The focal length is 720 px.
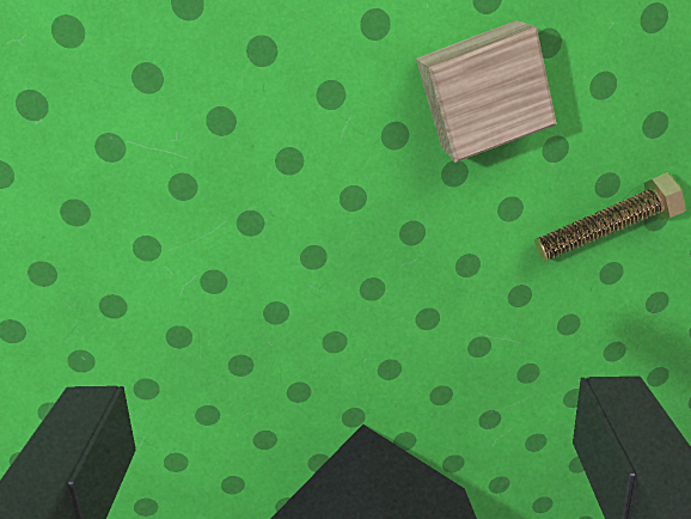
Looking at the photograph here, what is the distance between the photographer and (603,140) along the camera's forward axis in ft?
1.034

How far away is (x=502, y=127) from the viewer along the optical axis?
0.922ft

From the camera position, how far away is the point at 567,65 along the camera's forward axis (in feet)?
0.982

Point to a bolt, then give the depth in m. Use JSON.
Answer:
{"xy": [616, 217], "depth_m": 0.316}

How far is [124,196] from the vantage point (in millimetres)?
297

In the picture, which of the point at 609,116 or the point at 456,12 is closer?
the point at 456,12

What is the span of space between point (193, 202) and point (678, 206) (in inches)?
8.24

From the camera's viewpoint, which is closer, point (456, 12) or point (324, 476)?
point (456, 12)

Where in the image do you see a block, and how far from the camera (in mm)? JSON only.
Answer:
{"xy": [488, 90], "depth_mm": 274}

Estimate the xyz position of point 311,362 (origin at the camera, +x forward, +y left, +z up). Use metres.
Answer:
(0.342, 0.016, -0.049)

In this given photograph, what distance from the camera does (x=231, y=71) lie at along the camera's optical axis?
0.282m

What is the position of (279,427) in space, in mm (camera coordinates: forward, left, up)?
(355, 33, -84)

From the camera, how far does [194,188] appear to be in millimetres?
299

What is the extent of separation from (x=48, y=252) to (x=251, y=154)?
96 mm

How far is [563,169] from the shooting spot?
0.318m

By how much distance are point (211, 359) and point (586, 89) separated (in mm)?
205

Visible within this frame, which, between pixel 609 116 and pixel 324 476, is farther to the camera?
pixel 324 476

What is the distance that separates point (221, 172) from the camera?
0.978 ft

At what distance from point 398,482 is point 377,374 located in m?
0.051
